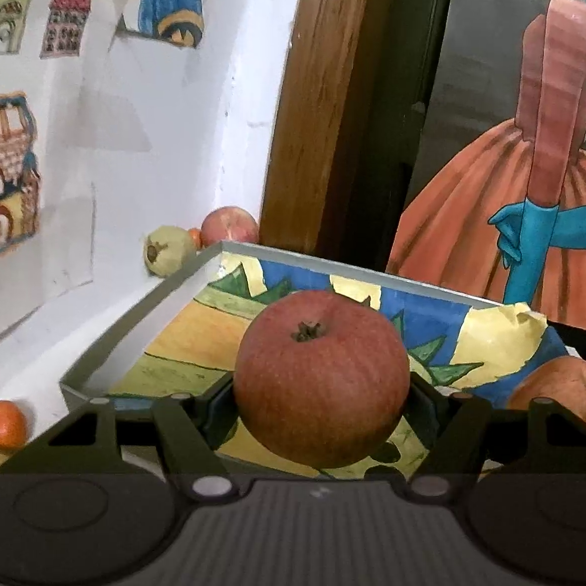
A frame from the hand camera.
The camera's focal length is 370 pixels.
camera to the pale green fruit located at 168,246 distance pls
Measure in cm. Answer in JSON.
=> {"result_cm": 34.0}
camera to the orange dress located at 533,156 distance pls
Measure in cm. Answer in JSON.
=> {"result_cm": 55.3}
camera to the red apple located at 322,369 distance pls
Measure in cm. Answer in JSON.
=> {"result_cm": 10.9}
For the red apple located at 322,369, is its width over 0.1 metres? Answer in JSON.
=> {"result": false}
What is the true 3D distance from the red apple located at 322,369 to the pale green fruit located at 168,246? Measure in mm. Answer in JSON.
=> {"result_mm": 283}
